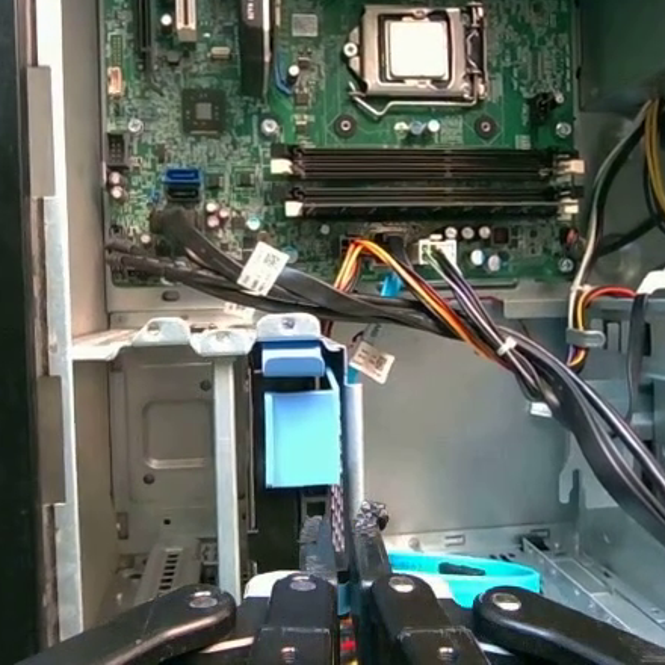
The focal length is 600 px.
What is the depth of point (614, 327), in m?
0.285
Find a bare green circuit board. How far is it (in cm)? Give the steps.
Pixel: (177, 109)
Opposite edges: (106, 111), (573, 111)
Span in the image = 573 − 106 = 467 px
Real span ≈ 24.3 cm
Depth = focal length × real span / span in the image = 600 × 24.3 / 467 = 31.2 cm
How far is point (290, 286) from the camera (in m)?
0.237
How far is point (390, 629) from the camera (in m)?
0.095
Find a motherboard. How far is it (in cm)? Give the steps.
Pixel: (315, 94)
Opposite edges: (105, 112), (573, 112)
Span in the image = 573 − 105 = 468 px
Real span ≈ 24.4 cm
Depth = focal length × real span / span in the image = 600 × 24.4 / 468 = 31.3 cm
